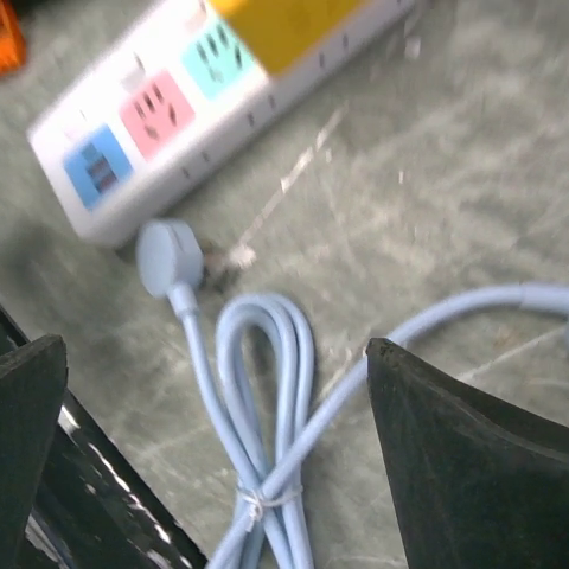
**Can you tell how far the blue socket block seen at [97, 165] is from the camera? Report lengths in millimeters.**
267 mm

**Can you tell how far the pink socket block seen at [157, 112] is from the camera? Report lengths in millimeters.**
255 mm

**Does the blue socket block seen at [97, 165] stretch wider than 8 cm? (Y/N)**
N

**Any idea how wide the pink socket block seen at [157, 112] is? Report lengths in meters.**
0.034 m

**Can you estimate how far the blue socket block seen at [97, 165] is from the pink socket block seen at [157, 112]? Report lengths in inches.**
1.7 in

